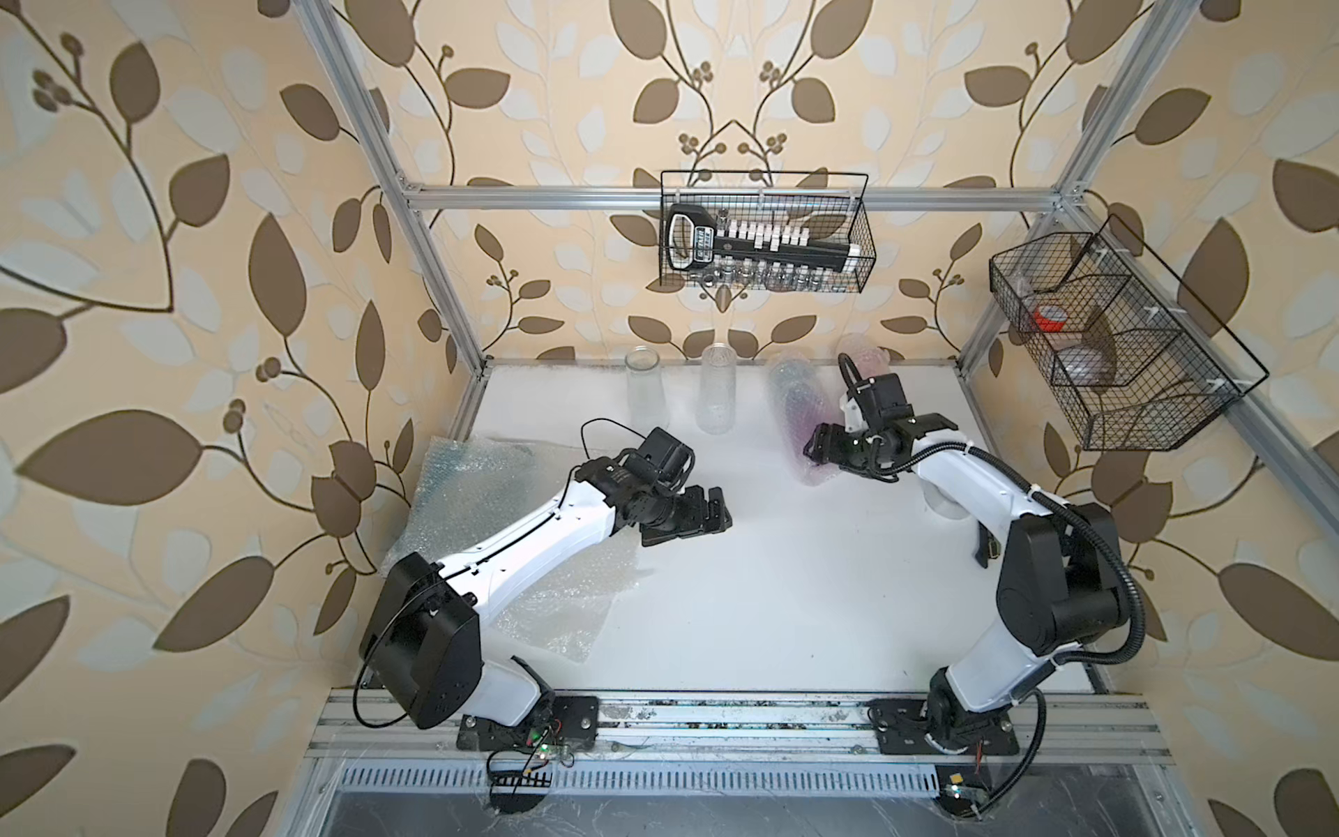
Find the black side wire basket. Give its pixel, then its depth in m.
(1103, 322), 0.816 m
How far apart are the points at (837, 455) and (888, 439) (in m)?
0.159
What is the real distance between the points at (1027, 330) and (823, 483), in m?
0.429
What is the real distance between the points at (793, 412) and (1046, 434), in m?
0.494
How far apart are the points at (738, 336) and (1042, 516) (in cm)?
81.1
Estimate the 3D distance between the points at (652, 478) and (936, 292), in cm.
83.1
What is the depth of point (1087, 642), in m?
0.499
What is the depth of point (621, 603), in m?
0.874
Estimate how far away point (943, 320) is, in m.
1.173
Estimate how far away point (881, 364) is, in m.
1.122
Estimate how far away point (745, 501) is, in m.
1.038
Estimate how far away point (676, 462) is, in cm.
66.2
